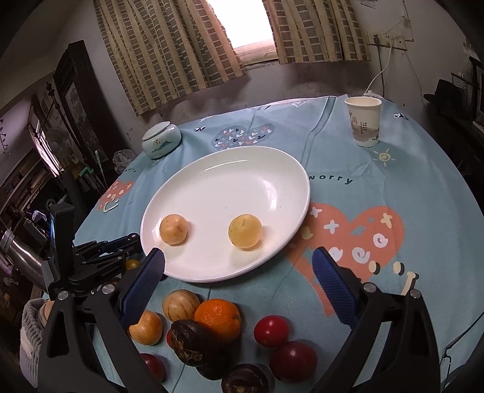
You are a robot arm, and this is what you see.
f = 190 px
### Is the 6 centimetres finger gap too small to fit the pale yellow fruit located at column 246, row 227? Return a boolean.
false

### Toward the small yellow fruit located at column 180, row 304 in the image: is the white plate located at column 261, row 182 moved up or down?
down

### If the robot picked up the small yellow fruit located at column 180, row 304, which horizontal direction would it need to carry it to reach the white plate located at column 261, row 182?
right

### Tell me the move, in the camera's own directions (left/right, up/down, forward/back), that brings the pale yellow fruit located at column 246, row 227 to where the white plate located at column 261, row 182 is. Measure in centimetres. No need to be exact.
3 right, 6 up and 10 forward

